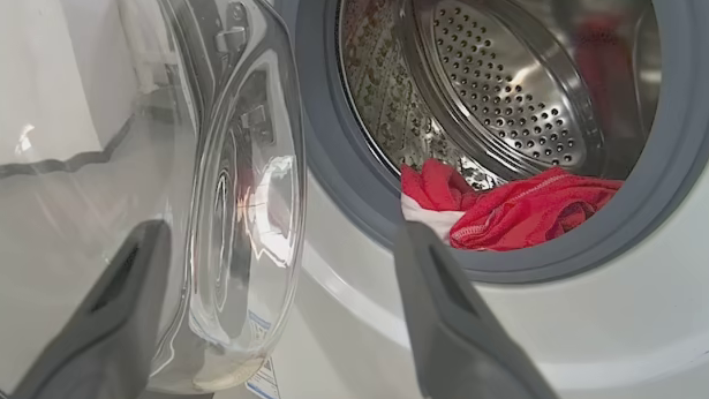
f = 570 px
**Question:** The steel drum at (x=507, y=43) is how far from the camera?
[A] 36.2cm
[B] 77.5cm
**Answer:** [B] 77.5cm

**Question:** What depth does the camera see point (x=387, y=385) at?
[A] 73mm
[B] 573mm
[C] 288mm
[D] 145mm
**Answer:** [B] 573mm

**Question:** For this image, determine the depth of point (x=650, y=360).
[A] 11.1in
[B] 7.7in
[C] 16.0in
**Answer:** [C] 16.0in

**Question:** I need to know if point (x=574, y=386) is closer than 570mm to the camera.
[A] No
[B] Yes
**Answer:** [B] Yes

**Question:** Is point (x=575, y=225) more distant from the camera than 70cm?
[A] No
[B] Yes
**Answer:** [A] No

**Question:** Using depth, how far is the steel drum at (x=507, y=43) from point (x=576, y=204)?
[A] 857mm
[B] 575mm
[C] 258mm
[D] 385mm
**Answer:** [D] 385mm

